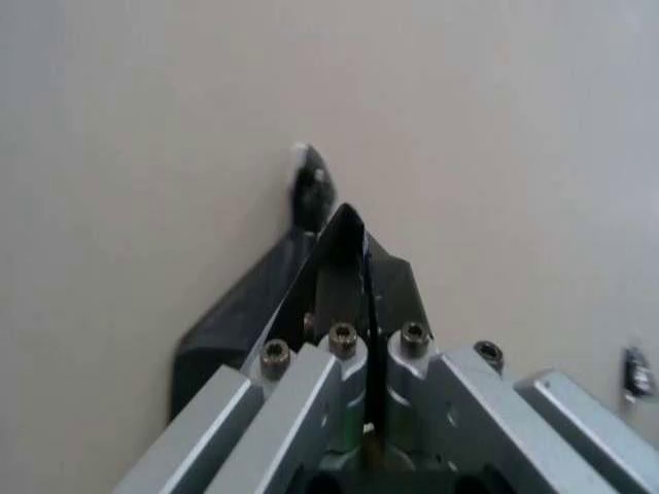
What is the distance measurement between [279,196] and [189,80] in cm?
14.6

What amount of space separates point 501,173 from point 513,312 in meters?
0.236

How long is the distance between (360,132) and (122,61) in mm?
313

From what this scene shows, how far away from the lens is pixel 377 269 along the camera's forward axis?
11.5 centimetres

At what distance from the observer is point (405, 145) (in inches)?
21.99

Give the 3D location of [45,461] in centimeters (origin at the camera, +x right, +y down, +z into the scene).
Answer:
(-27.9, 15.7, 32.5)

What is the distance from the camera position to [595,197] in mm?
757

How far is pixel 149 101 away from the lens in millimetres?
357

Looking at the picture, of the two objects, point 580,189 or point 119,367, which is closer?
point 119,367

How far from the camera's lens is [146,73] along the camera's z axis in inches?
13.91

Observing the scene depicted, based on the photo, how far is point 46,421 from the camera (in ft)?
1.063

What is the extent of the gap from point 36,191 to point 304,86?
0.309 metres

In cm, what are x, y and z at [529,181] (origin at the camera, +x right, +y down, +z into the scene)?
(44.7, -11.4, 73.8)

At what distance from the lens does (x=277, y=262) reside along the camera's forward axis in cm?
40.9

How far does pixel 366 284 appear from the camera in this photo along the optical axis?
0.363ft

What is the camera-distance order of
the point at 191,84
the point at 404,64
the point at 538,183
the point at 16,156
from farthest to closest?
the point at 538,183
the point at 404,64
the point at 191,84
the point at 16,156

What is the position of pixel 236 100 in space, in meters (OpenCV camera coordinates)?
(-0.113, -0.137, 0.406)

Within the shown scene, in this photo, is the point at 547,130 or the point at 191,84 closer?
the point at 191,84

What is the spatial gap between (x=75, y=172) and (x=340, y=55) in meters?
0.345

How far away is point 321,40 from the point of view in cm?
46.3

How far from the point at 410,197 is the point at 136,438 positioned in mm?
468

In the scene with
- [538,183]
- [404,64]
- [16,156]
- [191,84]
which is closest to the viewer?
[16,156]

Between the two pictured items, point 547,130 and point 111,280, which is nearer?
point 111,280
